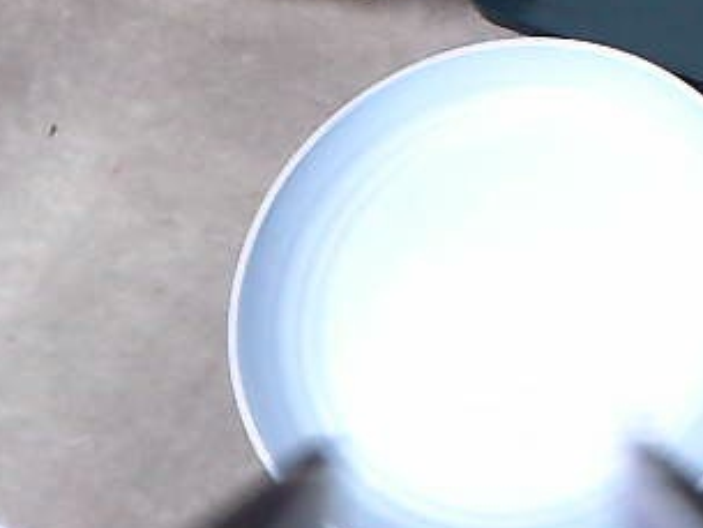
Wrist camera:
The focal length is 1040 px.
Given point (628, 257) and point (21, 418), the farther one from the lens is point (21, 418).
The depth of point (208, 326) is 41.7cm.
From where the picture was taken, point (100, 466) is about 41.1cm away.
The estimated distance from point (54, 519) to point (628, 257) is 23.6cm.
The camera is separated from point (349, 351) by 39.0cm.
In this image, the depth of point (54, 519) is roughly 41.0cm.
